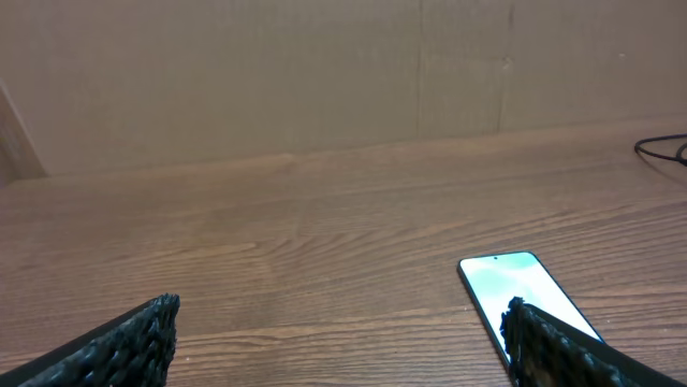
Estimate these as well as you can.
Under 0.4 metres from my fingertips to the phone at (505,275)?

Yes

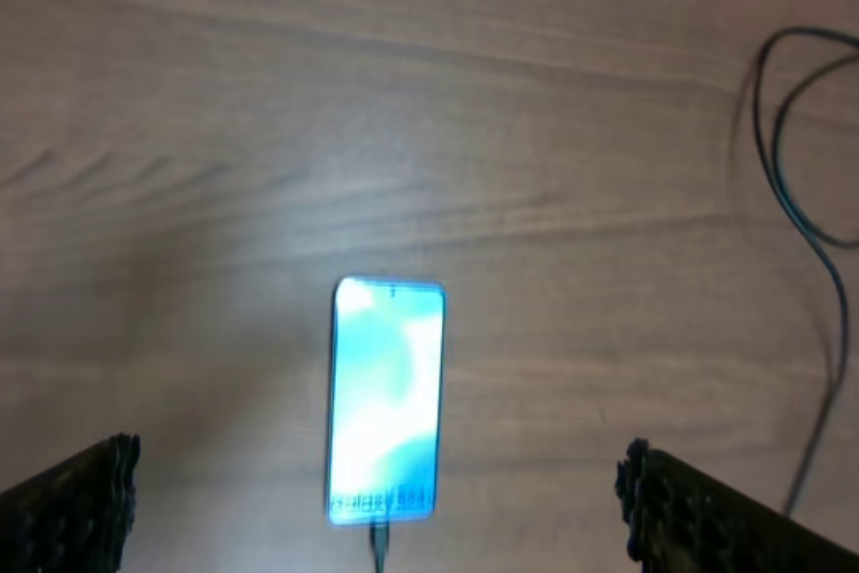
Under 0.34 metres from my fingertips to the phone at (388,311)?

Yes

